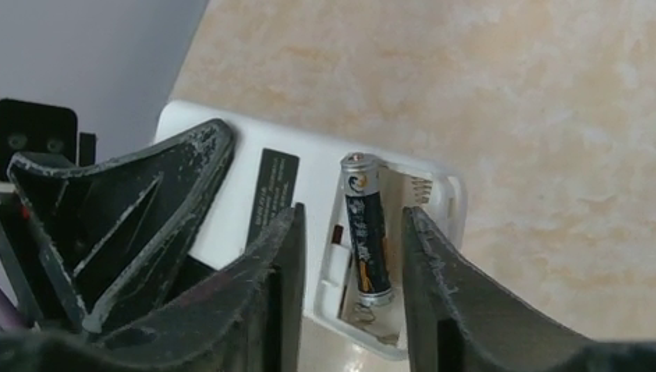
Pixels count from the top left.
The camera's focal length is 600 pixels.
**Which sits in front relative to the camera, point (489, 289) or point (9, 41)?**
point (489, 289)

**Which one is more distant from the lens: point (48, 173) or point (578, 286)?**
point (578, 286)

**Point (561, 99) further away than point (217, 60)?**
no

